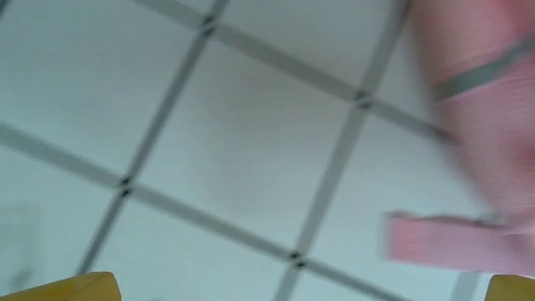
Which sideways error, right or left from the camera's view, does the grey strip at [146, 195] have when the gripper is the reference? Format: JSON
Answer: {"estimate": "left"}
Seen through the front of a slide of this image, which side holds the grey strip, right or left? Format: JSON
Answer: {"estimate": "left"}
